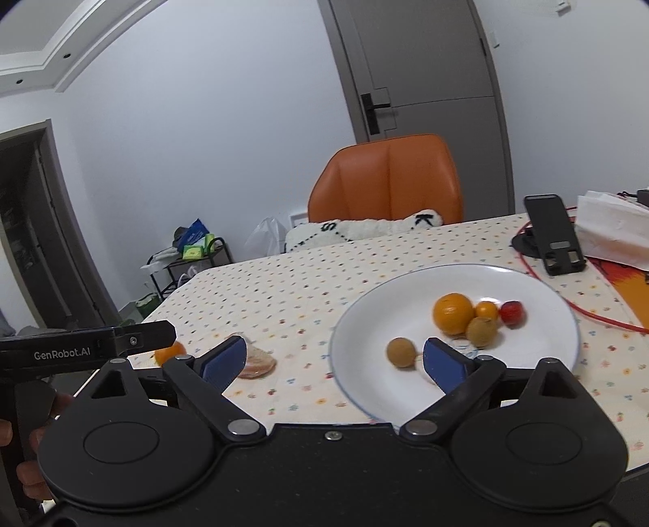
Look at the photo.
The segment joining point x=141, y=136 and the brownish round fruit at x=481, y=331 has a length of 8 ft.
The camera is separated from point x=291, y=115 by 5 ft.
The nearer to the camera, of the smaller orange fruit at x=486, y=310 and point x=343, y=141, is the smaller orange fruit at x=486, y=310.
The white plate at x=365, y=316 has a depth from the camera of 1 ft.
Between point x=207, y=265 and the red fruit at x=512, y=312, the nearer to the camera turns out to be the red fruit at x=512, y=312.
